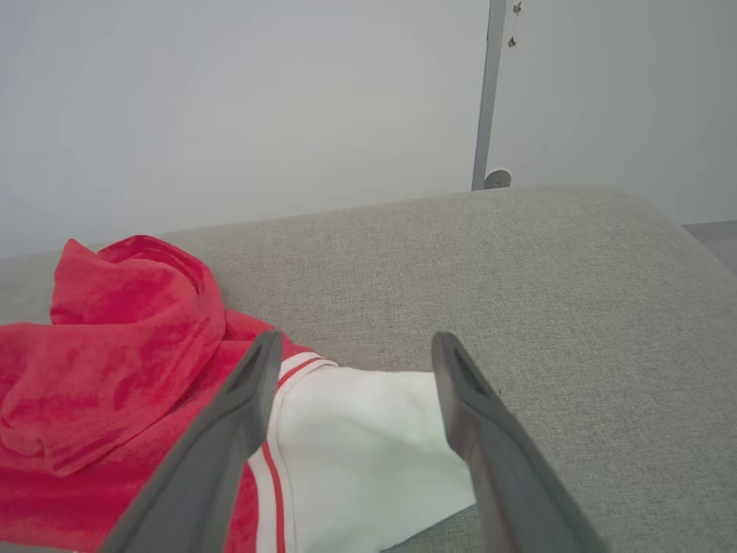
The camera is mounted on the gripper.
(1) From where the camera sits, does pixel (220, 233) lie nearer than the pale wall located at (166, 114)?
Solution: Yes.
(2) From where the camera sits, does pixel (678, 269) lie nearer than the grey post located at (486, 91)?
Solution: Yes.
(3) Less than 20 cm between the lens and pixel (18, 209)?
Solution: No.
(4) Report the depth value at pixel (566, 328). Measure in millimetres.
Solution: I'd estimate 251 mm.
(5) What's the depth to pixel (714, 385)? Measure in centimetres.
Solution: The depth is 21.9 cm.
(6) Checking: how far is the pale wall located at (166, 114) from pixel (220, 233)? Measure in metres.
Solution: They're about 0.201 m apart.
